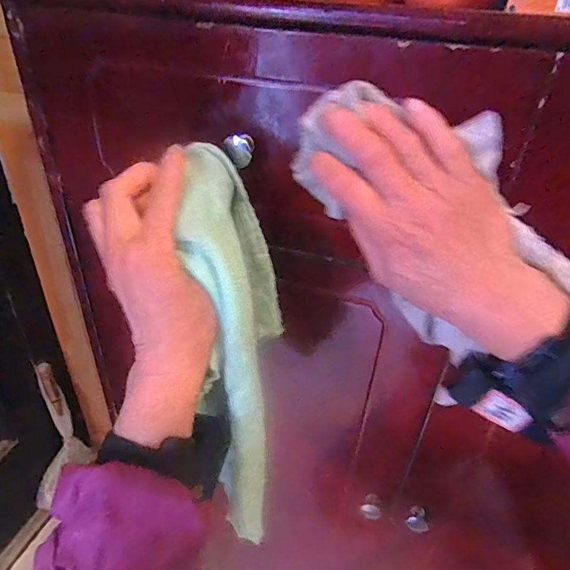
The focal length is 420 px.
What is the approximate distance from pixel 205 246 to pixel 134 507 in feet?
0.466

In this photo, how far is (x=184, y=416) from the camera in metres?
0.258

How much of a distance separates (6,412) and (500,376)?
759 millimetres

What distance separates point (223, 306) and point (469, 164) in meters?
0.172

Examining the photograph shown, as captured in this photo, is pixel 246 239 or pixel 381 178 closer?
pixel 381 178

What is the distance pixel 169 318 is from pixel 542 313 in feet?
0.712

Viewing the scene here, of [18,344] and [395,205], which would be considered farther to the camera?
[18,344]

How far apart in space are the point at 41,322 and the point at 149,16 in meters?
0.580

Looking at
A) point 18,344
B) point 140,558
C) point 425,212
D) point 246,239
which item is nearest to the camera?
point 140,558

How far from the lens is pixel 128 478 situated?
8.68 inches

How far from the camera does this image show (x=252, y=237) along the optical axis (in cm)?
31.1

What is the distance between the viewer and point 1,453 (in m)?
0.705

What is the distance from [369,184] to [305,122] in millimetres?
64

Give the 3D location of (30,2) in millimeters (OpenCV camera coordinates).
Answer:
(-184, -204, 307)

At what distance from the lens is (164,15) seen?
0.990 ft

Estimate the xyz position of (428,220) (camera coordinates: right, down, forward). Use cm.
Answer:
(8.3, -3.8, 24.7)

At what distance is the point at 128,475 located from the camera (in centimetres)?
22.1

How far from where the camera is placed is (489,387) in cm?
27.2

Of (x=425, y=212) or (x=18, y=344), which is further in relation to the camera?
(x=18, y=344)

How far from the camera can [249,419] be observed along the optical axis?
277mm

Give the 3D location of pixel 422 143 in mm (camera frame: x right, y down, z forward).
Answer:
(82, -85, 254)

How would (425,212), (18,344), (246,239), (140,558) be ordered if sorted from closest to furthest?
1. (140,558)
2. (425,212)
3. (246,239)
4. (18,344)

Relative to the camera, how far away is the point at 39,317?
71.2 centimetres
